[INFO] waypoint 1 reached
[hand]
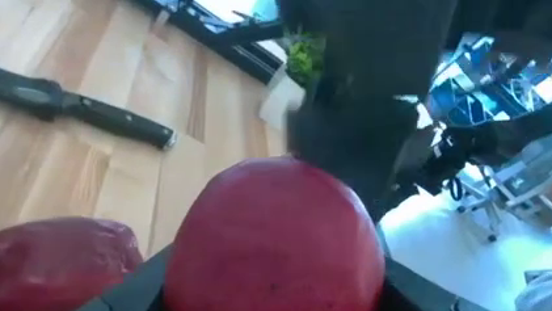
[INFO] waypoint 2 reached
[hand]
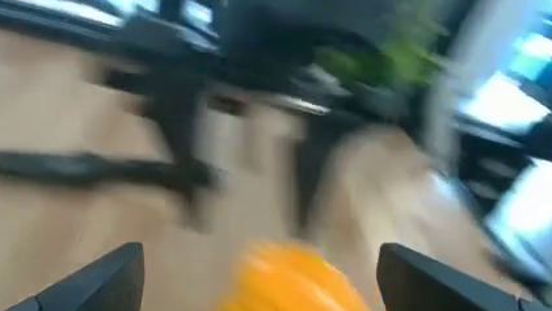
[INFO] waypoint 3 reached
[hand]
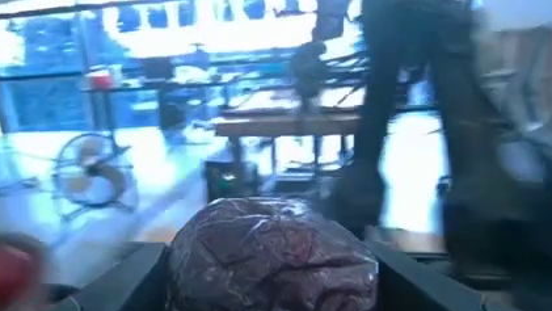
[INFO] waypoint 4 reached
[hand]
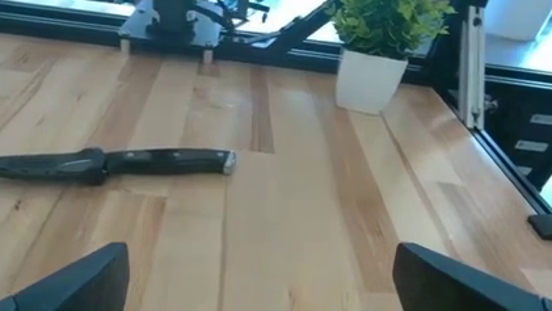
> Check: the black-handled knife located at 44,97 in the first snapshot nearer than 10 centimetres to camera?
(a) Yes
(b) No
(b) No
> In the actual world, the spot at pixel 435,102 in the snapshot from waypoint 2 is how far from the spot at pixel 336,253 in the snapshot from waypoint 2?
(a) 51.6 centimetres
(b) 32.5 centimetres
(b) 32.5 centimetres
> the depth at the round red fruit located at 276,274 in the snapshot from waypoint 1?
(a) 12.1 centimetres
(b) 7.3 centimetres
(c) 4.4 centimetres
(b) 7.3 centimetres
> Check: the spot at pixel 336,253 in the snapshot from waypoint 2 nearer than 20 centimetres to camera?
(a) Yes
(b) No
(b) No
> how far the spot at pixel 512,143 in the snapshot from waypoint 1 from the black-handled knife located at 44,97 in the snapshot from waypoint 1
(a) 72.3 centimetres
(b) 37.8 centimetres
(a) 72.3 centimetres
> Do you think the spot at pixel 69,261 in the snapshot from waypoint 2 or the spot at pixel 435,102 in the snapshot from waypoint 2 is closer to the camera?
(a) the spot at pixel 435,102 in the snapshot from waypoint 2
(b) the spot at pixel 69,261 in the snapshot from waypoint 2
(b) the spot at pixel 69,261 in the snapshot from waypoint 2
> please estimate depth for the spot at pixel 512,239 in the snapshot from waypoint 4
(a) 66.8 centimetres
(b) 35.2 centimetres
(b) 35.2 centimetres
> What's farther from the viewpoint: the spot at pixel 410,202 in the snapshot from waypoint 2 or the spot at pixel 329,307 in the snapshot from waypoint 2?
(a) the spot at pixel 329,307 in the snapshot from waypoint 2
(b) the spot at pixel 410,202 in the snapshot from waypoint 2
(b) the spot at pixel 410,202 in the snapshot from waypoint 2
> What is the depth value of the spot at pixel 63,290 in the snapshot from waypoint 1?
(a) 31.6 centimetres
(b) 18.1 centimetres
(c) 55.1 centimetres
(b) 18.1 centimetres
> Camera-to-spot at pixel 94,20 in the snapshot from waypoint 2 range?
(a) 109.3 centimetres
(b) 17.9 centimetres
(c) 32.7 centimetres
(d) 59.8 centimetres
(d) 59.8 centimetres
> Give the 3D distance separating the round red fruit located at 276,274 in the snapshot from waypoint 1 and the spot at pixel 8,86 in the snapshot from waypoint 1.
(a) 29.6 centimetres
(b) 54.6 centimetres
(a) 29.6 centimetres
